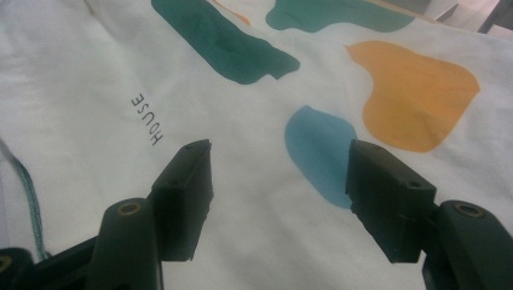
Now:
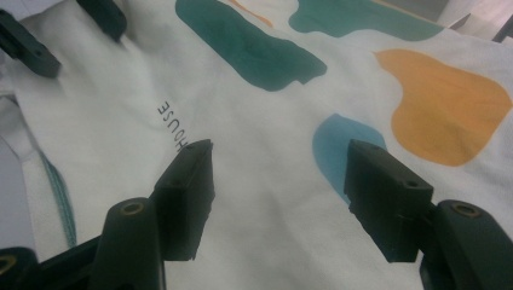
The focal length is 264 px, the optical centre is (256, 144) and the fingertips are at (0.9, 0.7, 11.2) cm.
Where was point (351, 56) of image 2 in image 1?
[324, 51]
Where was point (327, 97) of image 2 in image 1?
[299, 90]
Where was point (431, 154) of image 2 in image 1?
[400, 142]
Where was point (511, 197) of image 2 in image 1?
[476, 178]
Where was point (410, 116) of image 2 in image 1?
[381, 106]
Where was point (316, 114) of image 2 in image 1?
[288, 106]
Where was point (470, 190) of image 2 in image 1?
[437, 174]
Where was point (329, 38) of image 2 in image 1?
[304, 33]
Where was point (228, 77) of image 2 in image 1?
[201, 71]
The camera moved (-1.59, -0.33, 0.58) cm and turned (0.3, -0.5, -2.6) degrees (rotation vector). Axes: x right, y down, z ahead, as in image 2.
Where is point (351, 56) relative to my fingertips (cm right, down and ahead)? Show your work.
Match in image 1: (324, 51)
Lens distortion: small
With the camera's turn undone = (324, 51) rotated by (-0.3, 0.5, 2.6) degrees = (330, 56)
Disparity in x = 330 − 351 = -21 px
Pixels from centre = 330 − 256 = 74 px
Depth = (focal length × move right − pixels from centre × move ahead) ÷ disparity = (264 × (-1.59) − 74 × 0.58) ÷ (-21) = (-419.76 − 42.92) ÷ (-21) = -462.68 ÷ (-21) = 22.0 cm
Right of the camera = (x − centre x) × depth ÷ focal length = (351 − 256) × 22.0 ÷ 264 = 7.9 cm
Down from the camera = (y − centre y) × depth ÷ focal length = (56 − 144) × 22.0 ÷ 264 = -7.3 cm
Offset = (right, down, depth) − fingertips = (7.9, -7.3, 22.0) − (0.9, 0.7, 11.2) = (7.0, -8.0, 10.8) cm
Between the fingers? no
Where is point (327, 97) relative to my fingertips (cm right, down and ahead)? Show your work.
Match in image 1: (299, 90)
Lens distortion: small
With the camera's turn undone = (299, 90) rotated by (-0.3, 0.5, 2.6) degrees = (304, 93)
Disparity in x = 304 − 327 = -23 px
Pixels from centre = 304 − 256 = 48 px
Depth = (focal length × move right − pixels from centre × move ahead) ÷ disparity = (264 × (-1.59) − 48 × 0.58) ÷ (-23) = (-419.76 − 27.84) ÷ (-23) = -447.6 ÷ (-23) = 19.5 cm
Right of the camera = (x − centre x) × depth ÷ focal length = (327 − 256) × 19.5 ÷ 264 = 5.2 cm
Down from the camera = (y − centre y) × depth ÷ focal length = (97 − 144) × 19.5 ÷ 264 = -3.5 cm
Offset = (right, down, depth) − fingertips = (5.2, -3.5, 19.5) − (0.9, 0.7, 11.2) = (4.3, -4.2, 8.3) cm
Between the fingers? no
